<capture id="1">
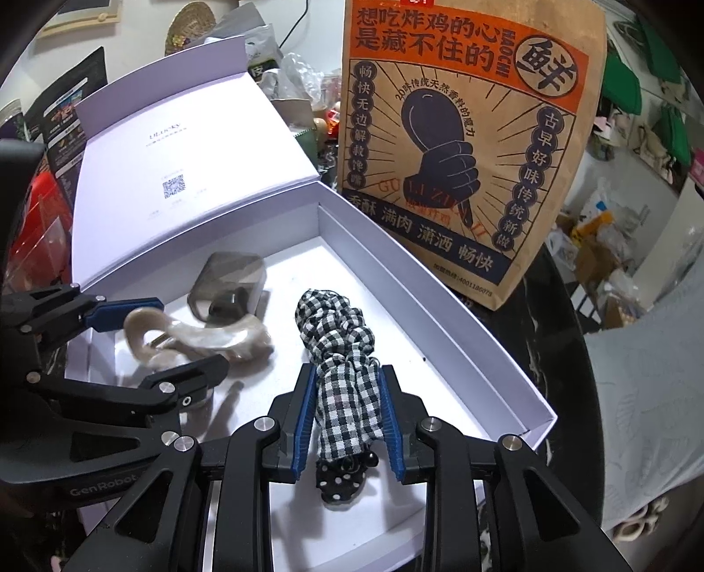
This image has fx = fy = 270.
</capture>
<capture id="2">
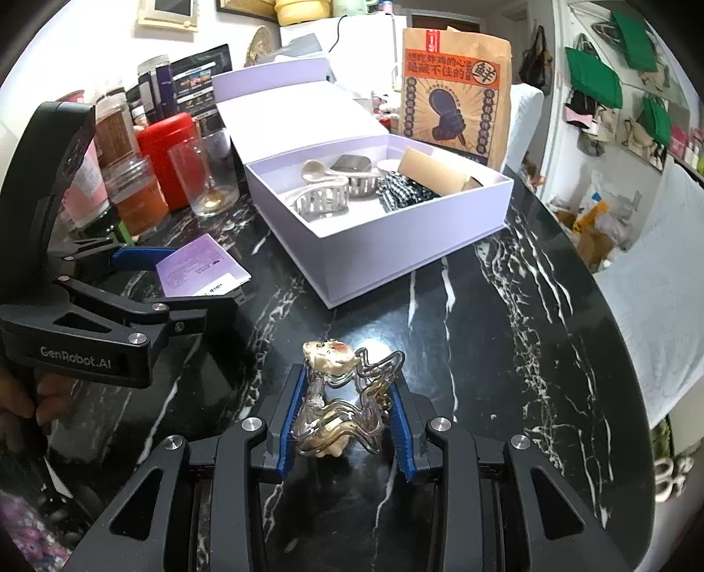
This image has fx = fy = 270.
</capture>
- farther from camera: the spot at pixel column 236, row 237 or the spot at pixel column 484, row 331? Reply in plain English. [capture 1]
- I'd go with the spot at pixel column 236, row 237.
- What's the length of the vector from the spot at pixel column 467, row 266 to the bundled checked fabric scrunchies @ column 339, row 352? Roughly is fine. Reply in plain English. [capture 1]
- Around 11 cm.
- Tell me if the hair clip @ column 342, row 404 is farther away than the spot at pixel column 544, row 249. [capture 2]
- no
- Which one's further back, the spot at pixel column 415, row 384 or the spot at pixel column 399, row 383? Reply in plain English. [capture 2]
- My answer is the spot at pixel column 415, row 384.
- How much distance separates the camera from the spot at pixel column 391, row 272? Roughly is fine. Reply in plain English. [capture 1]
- Estimated at 16 cm.
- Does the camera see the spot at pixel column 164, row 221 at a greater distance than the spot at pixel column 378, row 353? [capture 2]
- yes
